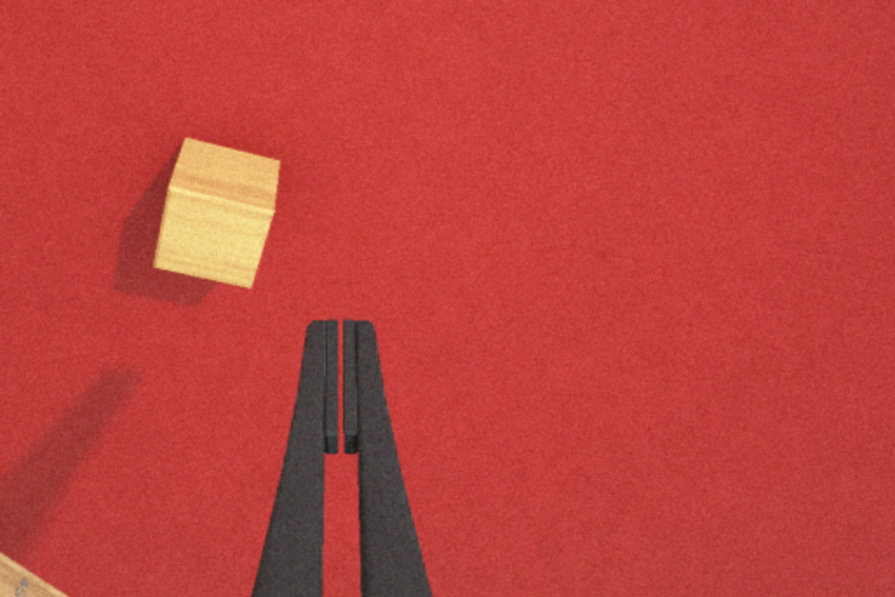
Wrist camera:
How far ahead of the fingertips is the block, measured along the gripper's pointing direction? Roughly is fine.
Answer: The block: 6 cm.
What's the remaining forward stroke to the spot at (159, 185)? Roughly is fine.
Answer: The spot at (159, 185): 9 cm.
How much left-right adjustment before the fingers are lined up with the block? Roughly is fine.
Answer: Roughly 3 cm to the left.
Is the target, the spot at (631, 420), left or right of where the fingers are?
Answer: Right.
The spot at (577, 587) — how far ahead of the fingertips along the approach axis? Roughly is fine.
Answer: The spot at (577, 587): 9 cm.
